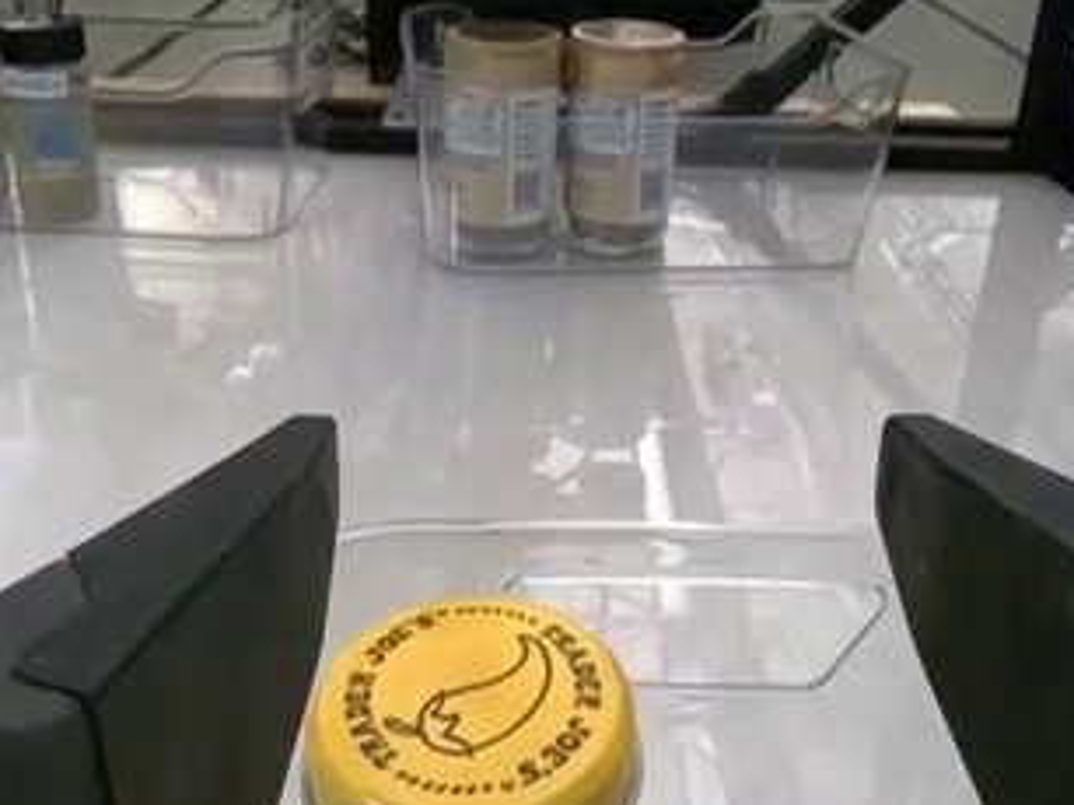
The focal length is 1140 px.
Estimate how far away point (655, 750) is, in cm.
30.7
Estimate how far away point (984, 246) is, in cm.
64.4
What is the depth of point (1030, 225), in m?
0.675
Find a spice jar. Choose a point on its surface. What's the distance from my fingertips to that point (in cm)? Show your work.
Where the fingertips would meet: pixel (615, 461), depth ≈ 11.0 cm
Spice jar: pixel (627, 54), depth ≈ 55.9 cm
Ahead = object depth − fingertip depth = 55.9 − 11.0 = 44.9 cm
Right of the fingertips ≈ 4.8 cm
Down from the fingertips ≈ -12.2 cm
Straight-line distance = √(ahead² + right² + down²) = √(44.9² + 4.8² + (-12.2)²) = 46.8 cm
